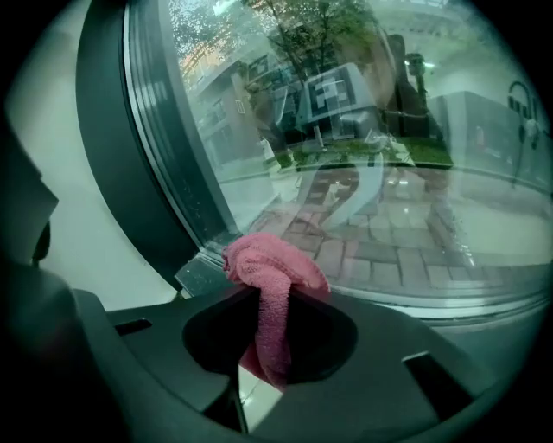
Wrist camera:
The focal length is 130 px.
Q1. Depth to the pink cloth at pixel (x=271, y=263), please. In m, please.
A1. About 0.094 metres

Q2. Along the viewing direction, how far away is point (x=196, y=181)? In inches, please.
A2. About 9.8 inches

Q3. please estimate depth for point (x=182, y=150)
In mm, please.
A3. About 212 millimetres

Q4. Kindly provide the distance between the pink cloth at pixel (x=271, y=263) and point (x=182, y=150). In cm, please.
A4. About 27.4 centimetres

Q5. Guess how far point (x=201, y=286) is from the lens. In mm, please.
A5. About 182 millimetres

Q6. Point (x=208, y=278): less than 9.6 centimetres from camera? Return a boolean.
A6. False

